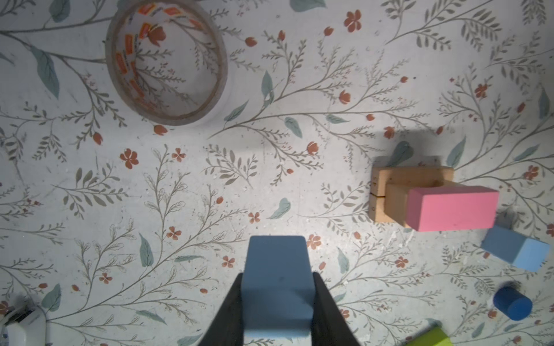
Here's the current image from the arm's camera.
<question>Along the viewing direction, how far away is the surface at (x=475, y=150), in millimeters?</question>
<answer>I'd say 201 mm.</answer>
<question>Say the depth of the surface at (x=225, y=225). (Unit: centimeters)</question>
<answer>Roughly 20.1 cm from the viewpoint.</answer>
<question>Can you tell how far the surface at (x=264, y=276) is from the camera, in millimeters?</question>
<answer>Around 82 mm.</answer>
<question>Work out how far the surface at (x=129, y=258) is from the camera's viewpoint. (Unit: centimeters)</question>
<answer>20.2 cm.</answer>
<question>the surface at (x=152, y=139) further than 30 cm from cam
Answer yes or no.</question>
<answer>No</answer>
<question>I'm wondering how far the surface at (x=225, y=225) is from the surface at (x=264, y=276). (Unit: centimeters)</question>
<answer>About 12.8 cm, straight-line.</answer>
